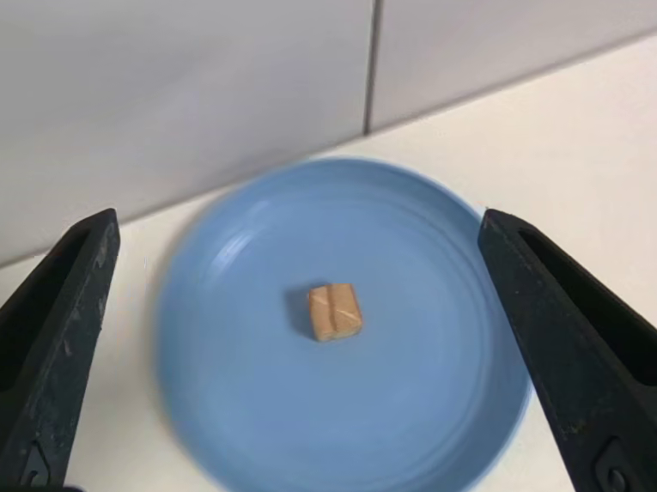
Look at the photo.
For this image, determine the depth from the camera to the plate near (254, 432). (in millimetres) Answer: 308 millimeters
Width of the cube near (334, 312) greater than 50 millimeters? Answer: No
